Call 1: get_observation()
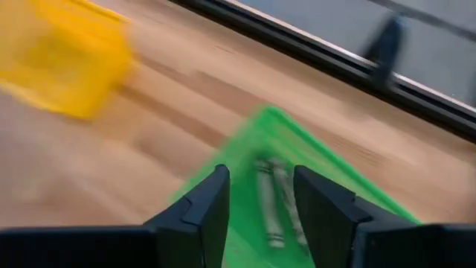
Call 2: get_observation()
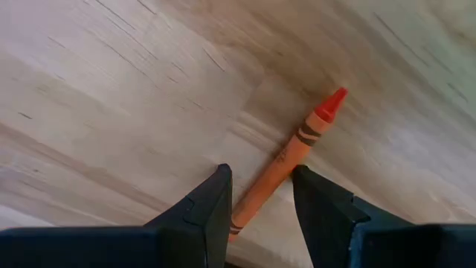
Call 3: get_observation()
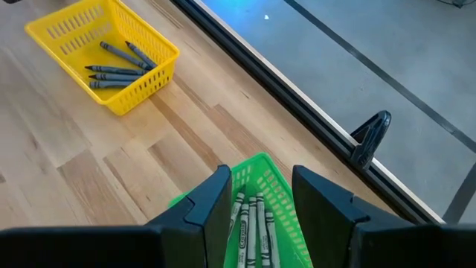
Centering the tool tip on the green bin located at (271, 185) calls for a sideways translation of 2.1 cm right.
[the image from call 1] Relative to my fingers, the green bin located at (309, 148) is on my right.
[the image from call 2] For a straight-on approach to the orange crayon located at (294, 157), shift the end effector 1.0 cm right and 1.2 cm up.
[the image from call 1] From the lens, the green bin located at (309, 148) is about 19.9 cm away.
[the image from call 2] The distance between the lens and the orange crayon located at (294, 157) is 9.9 cm.
